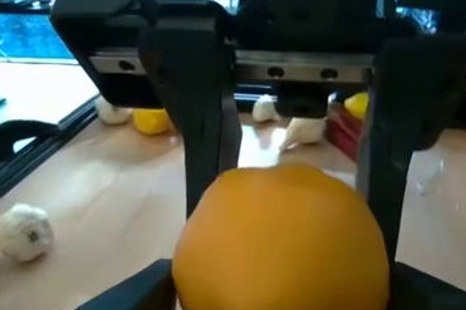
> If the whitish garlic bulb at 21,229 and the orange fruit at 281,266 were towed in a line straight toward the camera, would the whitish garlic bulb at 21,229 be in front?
no
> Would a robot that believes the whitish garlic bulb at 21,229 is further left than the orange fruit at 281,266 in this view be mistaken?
no
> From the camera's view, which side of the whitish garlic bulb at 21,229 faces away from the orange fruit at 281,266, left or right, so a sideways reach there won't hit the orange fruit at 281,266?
left
